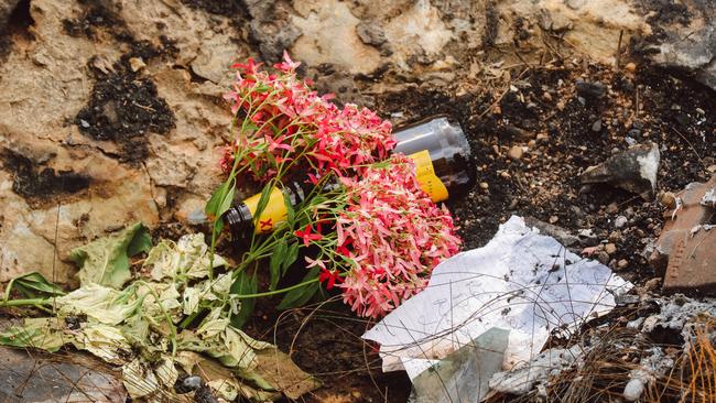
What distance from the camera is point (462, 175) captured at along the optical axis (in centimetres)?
303

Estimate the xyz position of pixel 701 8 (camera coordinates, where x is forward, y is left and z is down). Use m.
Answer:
(3.35, -1.34, -0.76)

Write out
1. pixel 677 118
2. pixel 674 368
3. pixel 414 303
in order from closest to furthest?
pixel 674 368 < pixel 414 303 < pixel 677 118

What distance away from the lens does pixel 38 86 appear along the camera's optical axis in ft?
9.72

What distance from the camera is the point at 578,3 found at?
3402 millimetres

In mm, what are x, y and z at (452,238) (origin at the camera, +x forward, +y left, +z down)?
(2658, -292, 114)

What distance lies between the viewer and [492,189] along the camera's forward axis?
10.5 feet

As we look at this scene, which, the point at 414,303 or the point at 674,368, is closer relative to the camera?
the point at 674,368

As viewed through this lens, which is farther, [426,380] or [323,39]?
[323,39]

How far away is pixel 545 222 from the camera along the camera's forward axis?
307 centimetres

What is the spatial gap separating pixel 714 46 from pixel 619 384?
62.5 inches

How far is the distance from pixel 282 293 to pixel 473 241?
0.71m

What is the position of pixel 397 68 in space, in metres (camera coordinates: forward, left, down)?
(3.36, -0.15, -0.52)

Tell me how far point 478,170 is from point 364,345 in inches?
36.0

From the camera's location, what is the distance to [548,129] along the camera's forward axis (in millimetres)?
3293

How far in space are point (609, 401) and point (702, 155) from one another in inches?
49.3

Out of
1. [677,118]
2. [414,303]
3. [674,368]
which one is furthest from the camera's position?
[677,118]

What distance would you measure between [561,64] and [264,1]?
1182 mm

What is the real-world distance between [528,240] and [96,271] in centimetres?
143

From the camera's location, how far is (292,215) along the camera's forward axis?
8.43 feet

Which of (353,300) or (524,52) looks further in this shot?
(524,52)

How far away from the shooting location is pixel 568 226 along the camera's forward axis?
3.07m

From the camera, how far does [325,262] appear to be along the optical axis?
266cm
